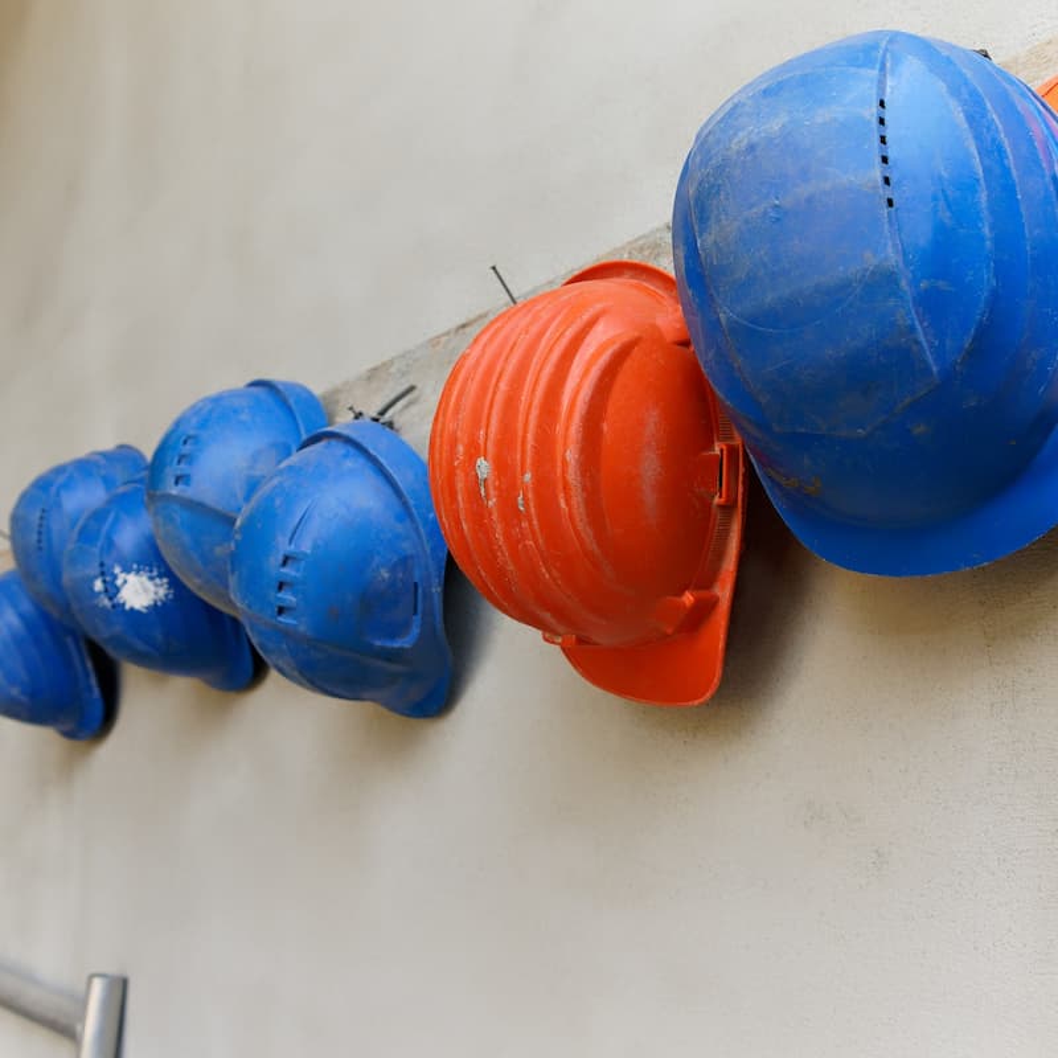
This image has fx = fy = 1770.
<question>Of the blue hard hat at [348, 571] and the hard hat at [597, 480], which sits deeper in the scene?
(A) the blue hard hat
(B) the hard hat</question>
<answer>(A) the blue hard hat</answer>
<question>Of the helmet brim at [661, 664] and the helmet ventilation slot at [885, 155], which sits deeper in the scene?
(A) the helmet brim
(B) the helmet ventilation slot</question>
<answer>(A) the helmet brim</answer>
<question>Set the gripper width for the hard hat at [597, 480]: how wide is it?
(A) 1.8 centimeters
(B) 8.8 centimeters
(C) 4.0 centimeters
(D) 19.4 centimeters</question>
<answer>(D) 19.4 centimeters</answer>
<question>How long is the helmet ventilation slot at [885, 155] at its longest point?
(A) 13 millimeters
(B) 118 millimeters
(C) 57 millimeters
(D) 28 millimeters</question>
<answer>(C) 57 millimeters</answer>
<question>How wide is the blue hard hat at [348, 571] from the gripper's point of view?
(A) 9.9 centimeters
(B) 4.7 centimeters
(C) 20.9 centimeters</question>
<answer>(C) 20.9 centimeters</answer>
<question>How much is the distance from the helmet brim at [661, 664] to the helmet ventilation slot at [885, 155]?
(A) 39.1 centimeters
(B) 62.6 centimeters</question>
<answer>(A) 39.1 centimeters</answer>
